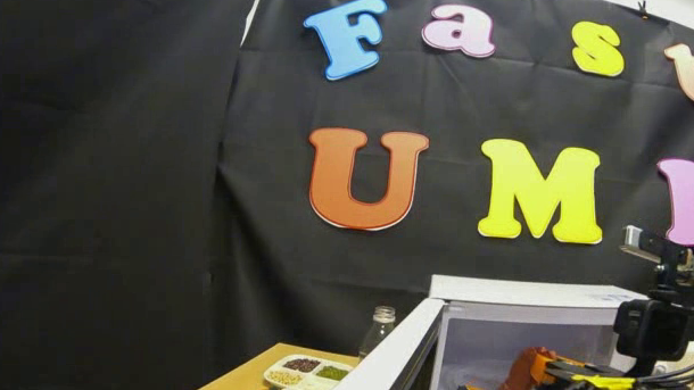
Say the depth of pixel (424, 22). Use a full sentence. The scene depth at pixel (424, 22) is 97.9 cm.
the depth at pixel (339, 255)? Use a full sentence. From the viewpoint of this photo, pixel (339, 255) is 86.3 cm away.
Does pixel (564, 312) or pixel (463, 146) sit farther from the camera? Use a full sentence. Of pixel (564, 312) and pixel (463, 146), the one sitting further away is pixel (463, 146).
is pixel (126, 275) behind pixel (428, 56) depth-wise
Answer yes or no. No
